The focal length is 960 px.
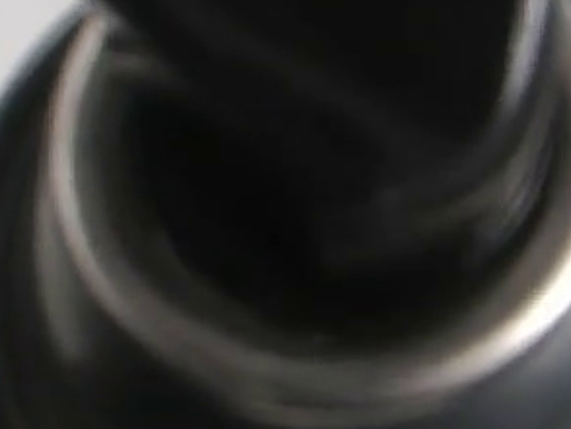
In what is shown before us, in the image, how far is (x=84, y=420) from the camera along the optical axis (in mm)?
84

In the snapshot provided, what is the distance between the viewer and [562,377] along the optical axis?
0.081 meters

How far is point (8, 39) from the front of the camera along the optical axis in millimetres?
500

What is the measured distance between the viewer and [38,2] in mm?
521

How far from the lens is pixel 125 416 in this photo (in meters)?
0.083

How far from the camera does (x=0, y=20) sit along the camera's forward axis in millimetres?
506

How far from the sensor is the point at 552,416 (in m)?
0.081
